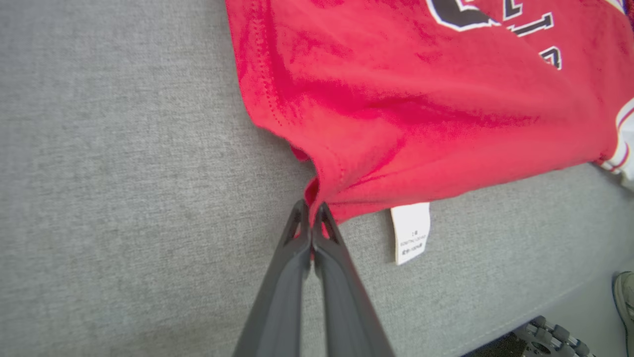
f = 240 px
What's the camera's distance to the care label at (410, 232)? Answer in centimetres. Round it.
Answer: 14 cm
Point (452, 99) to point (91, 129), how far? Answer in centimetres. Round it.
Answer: 19 cm
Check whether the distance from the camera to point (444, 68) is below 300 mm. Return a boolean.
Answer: True
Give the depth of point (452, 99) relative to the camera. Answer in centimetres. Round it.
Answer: 14 cm
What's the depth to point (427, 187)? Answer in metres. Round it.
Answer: 0.14 m
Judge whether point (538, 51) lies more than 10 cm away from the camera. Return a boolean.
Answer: True
